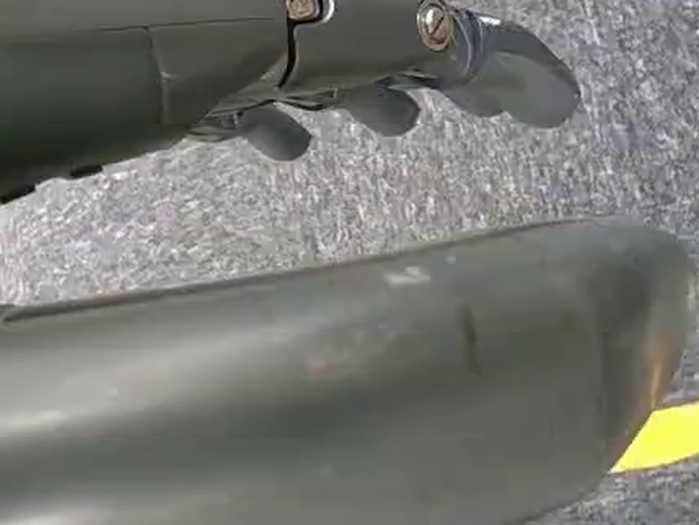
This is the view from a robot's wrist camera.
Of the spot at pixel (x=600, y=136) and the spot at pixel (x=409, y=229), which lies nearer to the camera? the spot at pixel (x=600, y=136)
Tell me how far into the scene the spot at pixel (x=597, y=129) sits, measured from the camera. 50.2 cm
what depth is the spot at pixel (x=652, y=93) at 48.4 cm
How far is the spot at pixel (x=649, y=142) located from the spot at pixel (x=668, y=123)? 1.8 cm
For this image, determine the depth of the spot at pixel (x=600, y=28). 50.2 cm
